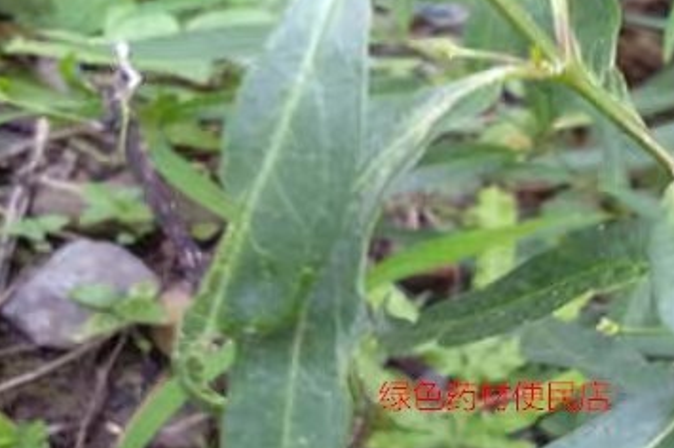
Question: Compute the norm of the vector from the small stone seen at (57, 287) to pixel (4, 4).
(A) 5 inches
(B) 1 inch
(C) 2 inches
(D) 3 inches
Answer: (D) 3 inches

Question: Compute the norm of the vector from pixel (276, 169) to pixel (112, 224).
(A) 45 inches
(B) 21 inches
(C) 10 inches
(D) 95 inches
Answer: (C) 10 inches

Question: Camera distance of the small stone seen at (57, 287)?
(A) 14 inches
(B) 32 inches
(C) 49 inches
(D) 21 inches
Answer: (D) 21 inches

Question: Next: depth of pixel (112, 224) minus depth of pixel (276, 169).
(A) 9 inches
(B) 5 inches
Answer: (A) 9 inches

